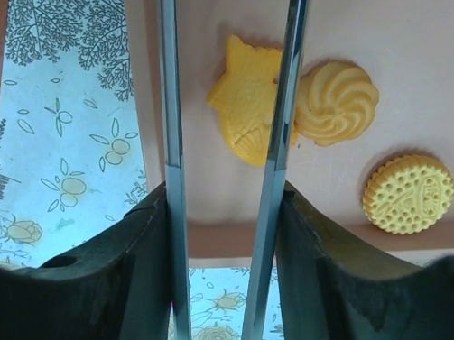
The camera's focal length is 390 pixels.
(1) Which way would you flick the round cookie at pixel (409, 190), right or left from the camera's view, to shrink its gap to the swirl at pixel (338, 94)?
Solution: left
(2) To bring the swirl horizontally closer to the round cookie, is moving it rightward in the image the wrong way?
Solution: no
